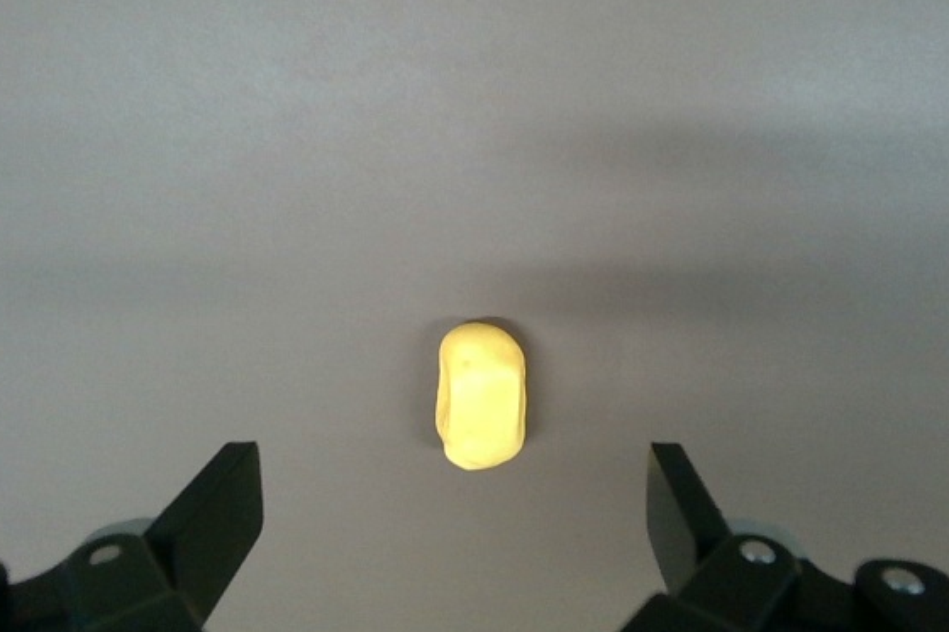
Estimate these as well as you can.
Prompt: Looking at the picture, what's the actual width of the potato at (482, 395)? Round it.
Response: 5 centimetres

